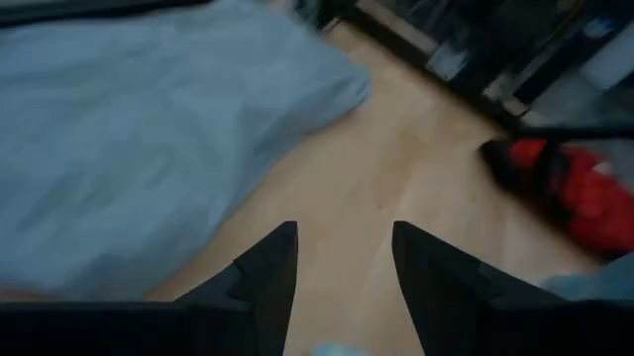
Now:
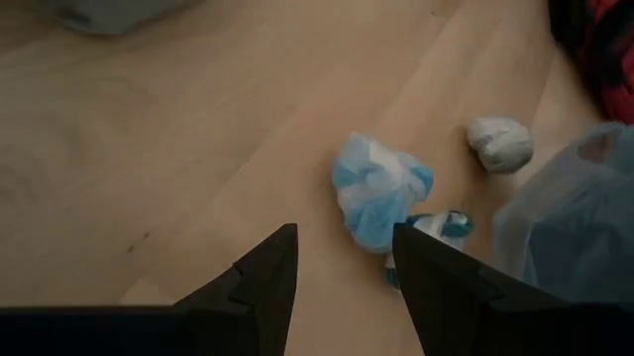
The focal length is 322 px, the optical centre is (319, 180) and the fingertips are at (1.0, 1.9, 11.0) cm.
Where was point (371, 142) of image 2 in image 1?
[334, 349]
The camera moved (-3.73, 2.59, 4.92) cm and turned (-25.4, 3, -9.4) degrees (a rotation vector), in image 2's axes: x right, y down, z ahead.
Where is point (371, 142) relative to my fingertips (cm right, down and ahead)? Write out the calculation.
In image 1: (334, 349)
Lens distortion: small
Corrected for the turn = (334, 349) rotated by (25.4, -3, 9.4) degrees = (303, 192)
Shift in x = 303 - 371 = -68 px
Pixels from centre = 303 - 319 = -16 px
Depth = (focal length * move right - pixels from centre * move ahead) / shift = (322 * (-3.73) - (-16) * 4.92) / (-68) = (-1201.06 - (-78.72)) / (-68) = -1122.34 / (-68) = 16.5 cm
Right of the camera = (x - centre x) * depth / focal length = (371 - 319) * 16.5 / 322 = 2.7 cm
Down from the camera = (y - centre y) * depth / focal length = (142 - 180) * 16.5 / 322 = -1.9 cm
Offset = (right, down, depth) - fingertips = (2.7, -1.9, 16.5) - (1.0, 1.9, 11.0) = (1.7, -3.8, 5.5) cm
If I closed now, would that point be between the fingertips? no
